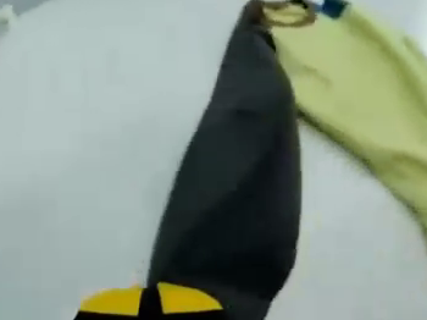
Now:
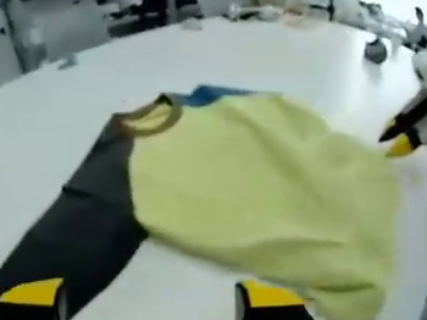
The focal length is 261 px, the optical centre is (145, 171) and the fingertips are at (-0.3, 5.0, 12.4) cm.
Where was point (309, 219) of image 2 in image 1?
out of view
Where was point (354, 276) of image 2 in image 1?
out of view
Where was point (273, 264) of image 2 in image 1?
[403, 179]
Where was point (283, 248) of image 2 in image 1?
[416, 168]
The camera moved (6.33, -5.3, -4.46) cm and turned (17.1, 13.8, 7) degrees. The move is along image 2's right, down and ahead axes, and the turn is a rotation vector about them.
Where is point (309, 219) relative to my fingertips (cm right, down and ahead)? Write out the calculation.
In image 1: out of view, so can't triangulate
Depth ~ 23.5 cm
Right of the camera ~ 17.5 cm
Down from the camera ~ 5.1 cm
From the fingertips = (right, down, depth) - fingertips = (17.5, 5.1, 23.5) - (-0.3, 5.0, 12.4) = (17.8, 0.1, 11.1) cm
Would the fingertips close on that exact spot? no
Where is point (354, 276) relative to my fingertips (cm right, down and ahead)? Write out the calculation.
In image 1: out of view, so can't triangulate
Depth ~ 17.2 cm
Right of the camera ~ 19.9 cm
Down from the camera ~ 10.0 cm
From the fingertips = (right, down, depth) - fingertips = (19.9, 10.0, 17.2) - (-0.3, 5.0, 12.4) = (20.2, 5.0, 4.8) cm
Would the fingertips close on that exact spot? no
